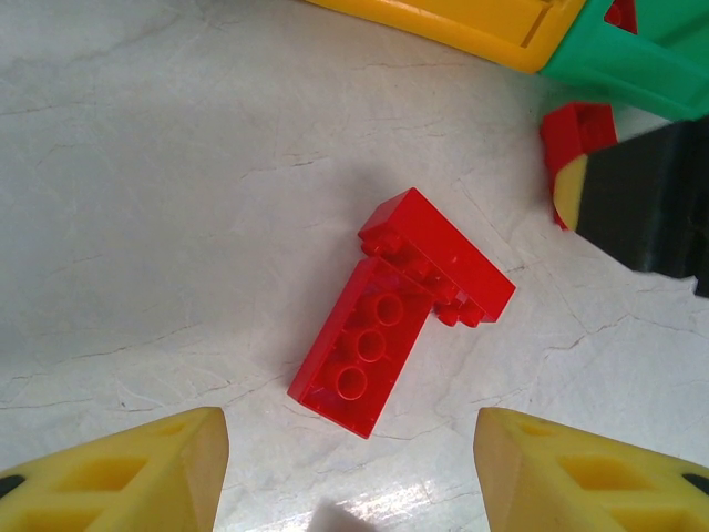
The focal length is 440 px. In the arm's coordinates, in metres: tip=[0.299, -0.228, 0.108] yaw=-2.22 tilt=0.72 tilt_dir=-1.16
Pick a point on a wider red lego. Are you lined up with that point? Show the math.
Wider red lego: pixel (350, 370)
Going straight down, the gripper lands at: (262, 387)
Offset right in the image ≈ 0.030 m
Offset up in the image ≈ 0.007 m
Image right, in the arm's axes = (cos(yaw), sin(yaw)) = (cos(-2.22), sin(-2.22)) = (-0.605, -0.797)
Image up, in the arm's axes = (-sin(yaw), cos(yaw)) = (0.797, -0.605)
Move = offset right · image right + offset up · image up = 0.030 · (-0.605, -0.797) + 0.007 · (0.797, -0.605) = (-0.013, -0.028) m
Target = tip + move = (0.299, -0.228) + (-0.013, -0.028) = (0.286, -0.256) m
Length of the move = √((-0.013)² + (-0.028)²) = 0.031 m
Lined up (within 0.02 m)? 0.031 ≥ 0.02, so no
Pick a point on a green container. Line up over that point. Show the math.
Green container: pixel (654, 71)
Going straight down, the gripper lands at: (262, 387)
Offset right in the image ≈ 0.185 m
Offset up in the image ≈ 0.153 m
Image right, in the arm's axes = (cos(yaw), sin(yaw)) = (cos(-2.22), sin(-2.22)) = (-0.605, -0.797)
Image up, in the arm's axes = (-sin(yaw), cos(yaw)) = (0.797, -0.605)
Move = offset right · image right + offset up · image up = 0.185 · (-0.605, -0.797) + 0.153 · (0.797, -0.605) = (0.010, -0.240) m
Target = tip + move = (0.299, -0.228) + (0.010, -0.240) = (0.309, -0.468) m
Length of the move = √(0.010² + (-0.240)²) = 0.240 m
Lined up to begin with (within 0.02 m)? 0.240 ≥ 0.02, so no
